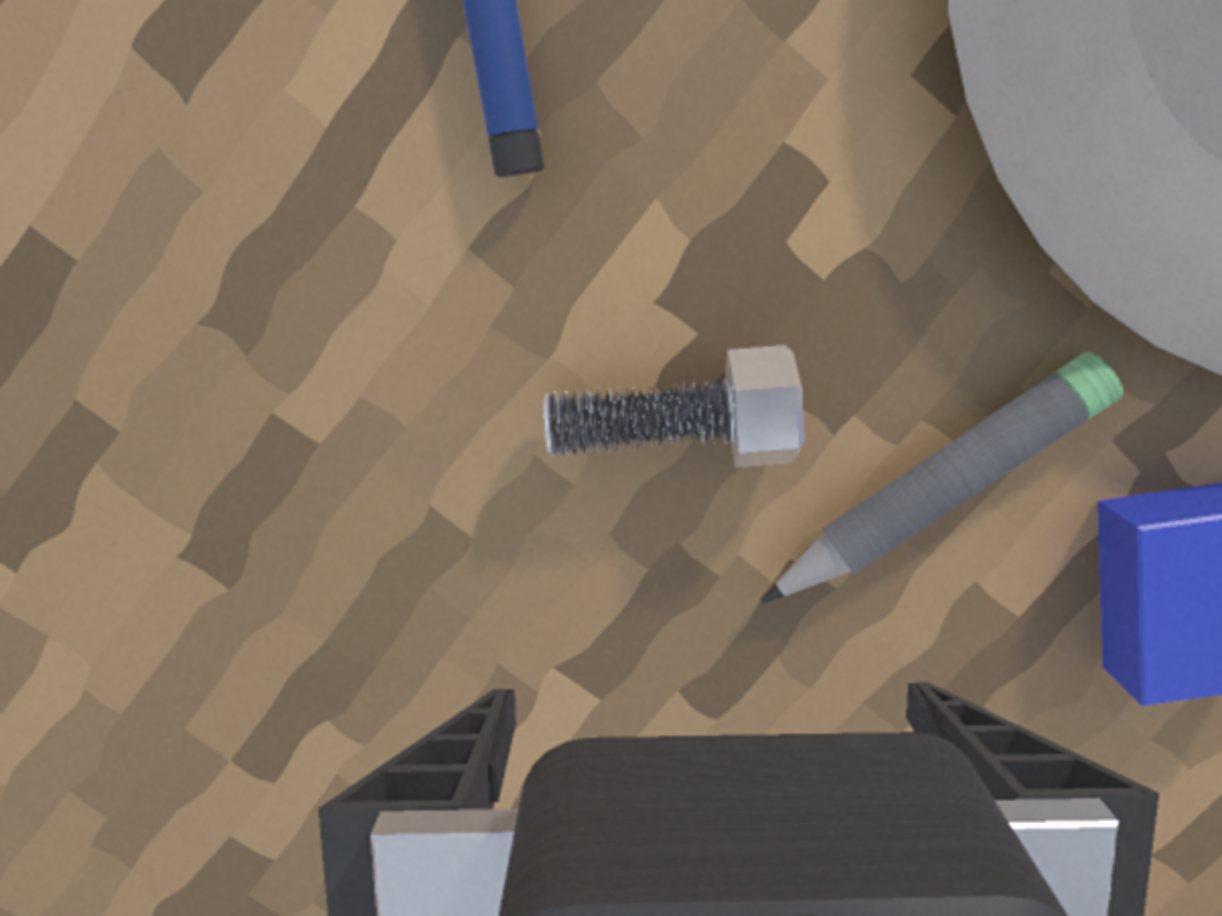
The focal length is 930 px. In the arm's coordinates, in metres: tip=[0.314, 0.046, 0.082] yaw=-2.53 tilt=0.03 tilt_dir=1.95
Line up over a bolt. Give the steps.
Bolt: pixel (728, 410)
Where the gripper would land: (680, 494)
Error right in the image ≈ 0.013 m
Error up in the image ≈ 0.034 m
Image right, in the arm's axes = (cos(yaw), sin(yaw)) = (cos(-2.53), sin(-2.53)) = (-0.819, -0.574)
Image up, in the arm's axes = (-sin(yaw), cos(yaw)) = (0.574, -0.819)
Move = error right × image right + error up × image up = 0.013 × (-0.819, -0.574) + 0.034 × (0.574, -0.819) = (0.009, -0.035) m
Goal = tip + move = (0.314, 0.046) + (0.009, -0.035) = (0.323, 0.011) m
Length of the move = √(0.009² + (-0.035)²) = 0.036 m
Lined up already (within 0.02 m)? 0.036 ≥ 0.02, so no
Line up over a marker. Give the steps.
Marker: pixel (955, 473)
Where the gripper would land: (680, 494)
Error right in the image ≈ 0.082 m
Error up in the image ≈ 0.012 m
Image right, in the arm's axes = (cos(yaw), sin(yaw)) = (cos(-2.53), sin(-2.53)) = (-0.819, -0.574)
Image up, in the arm's axes = (-sin(yaw), cos(yaw)) = (0.574, -0.819)
Move = error right × image right + error up × image up = 0.082 × (-0.819, -0.574) + 0.012 × (0.574, -0.819) = (-0.060, -0.057) m
Goal = tip + move = (0.314, 0.046) + (-0.060, -0.057) = (0.254, -0.011) m
Length of the move = √((-0.060)² + (-0.057)²) = 0.083 m
Lined up already (within 0.02 m)? 0.083 ≥ 0.02, so no
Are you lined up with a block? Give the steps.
Block: pixel (1198, 590)
Where the gripper would land: (680, 494)
Error right in the image ≈ 0.155 m
Error up in the image ≈ -0.022 m
Image right, in the arm's axes = (cos(yaw), sin(yaw)) = (cos(-2.53), sin(-2.53)) = (-0.819, -0.574)
Image up, in the arm's axes = (-sin(yaw), cos(yaw)) = (0.574, -0.819)
Move = error right × image right + error up × image up = 0.155 × (-0.819, -0.574) + (-0.022) × (0.574, -0.819) = (-0.140, -0.071) m
Goal = tip + move = (0.314, 0.046) + (-0.140, -0.071) = (0.174, -0.025) m
Length of the move = √((-0.140)² + (-0.071)²) = 0.157 m
Lined up (within 0.02 m)? 0.157 ≥ 0.02, so no
